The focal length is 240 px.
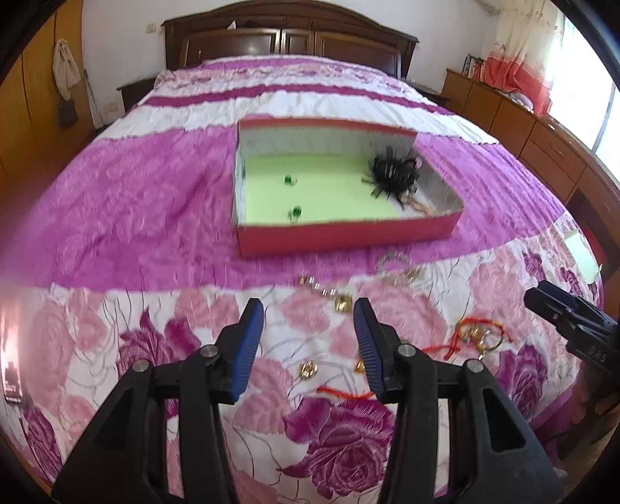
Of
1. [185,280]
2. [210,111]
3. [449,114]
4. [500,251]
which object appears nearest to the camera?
[185,280]

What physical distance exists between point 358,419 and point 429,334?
4.20 inches

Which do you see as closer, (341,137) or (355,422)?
(355,422)

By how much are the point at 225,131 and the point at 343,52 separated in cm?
161.2

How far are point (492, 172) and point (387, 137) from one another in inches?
15.90

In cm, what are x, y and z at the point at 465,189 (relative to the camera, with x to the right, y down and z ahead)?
(30.4, -11.2, 37.0)

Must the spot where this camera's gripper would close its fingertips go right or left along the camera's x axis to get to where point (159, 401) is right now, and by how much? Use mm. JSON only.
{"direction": "left", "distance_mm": 54}

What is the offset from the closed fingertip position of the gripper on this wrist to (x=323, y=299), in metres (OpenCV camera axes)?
(0.016, 0.012, 0.084)

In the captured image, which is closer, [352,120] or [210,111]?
[352,120]

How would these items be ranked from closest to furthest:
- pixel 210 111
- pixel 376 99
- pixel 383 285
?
pixel 383 285
pixel 210 111
pixel 376 99

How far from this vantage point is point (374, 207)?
1.001 ft

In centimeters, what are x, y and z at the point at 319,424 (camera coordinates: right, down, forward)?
(1.0, 13.0, 14.0)

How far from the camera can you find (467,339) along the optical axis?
0.192 meters

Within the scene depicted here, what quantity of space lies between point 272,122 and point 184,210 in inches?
6.20

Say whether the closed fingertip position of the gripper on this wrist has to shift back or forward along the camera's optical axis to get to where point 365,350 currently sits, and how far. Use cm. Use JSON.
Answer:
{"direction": "back", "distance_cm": 4.8}

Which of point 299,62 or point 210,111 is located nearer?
point 210,111

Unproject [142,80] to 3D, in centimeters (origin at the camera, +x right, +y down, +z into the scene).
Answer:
(-114.1, -115.9, 104.1)

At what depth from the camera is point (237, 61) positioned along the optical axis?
1.060m

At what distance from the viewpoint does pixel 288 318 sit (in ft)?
0.650

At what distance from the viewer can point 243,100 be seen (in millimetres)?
607

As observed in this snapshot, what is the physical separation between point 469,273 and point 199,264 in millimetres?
313

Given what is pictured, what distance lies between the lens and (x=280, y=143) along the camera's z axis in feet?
1.005

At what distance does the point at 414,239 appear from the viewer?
0.265 meters

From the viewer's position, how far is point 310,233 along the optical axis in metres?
0.219

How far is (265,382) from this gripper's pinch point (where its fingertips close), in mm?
79

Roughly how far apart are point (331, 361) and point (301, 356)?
25mm

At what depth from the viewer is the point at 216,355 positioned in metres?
0.079
